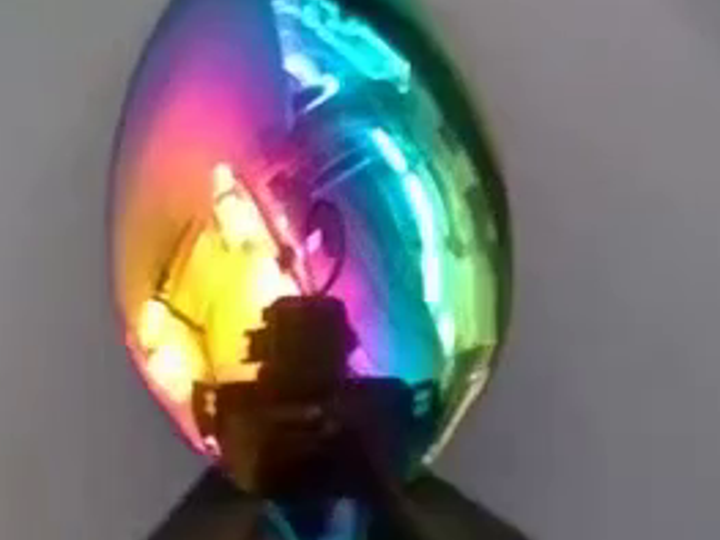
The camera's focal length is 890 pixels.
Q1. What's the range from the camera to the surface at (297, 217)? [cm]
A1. Roughly 8.7 centimetres

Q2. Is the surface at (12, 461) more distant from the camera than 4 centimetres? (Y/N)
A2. Y

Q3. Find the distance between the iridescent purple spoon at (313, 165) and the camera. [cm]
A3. Roughly 8.8 centimetres

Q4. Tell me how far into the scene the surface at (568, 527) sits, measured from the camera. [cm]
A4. Roughly 10.9 centimetres

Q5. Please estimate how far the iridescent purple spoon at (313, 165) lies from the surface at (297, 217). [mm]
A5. Roughly 5 millimetres

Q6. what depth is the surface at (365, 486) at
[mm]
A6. Roughly 89 millimetres

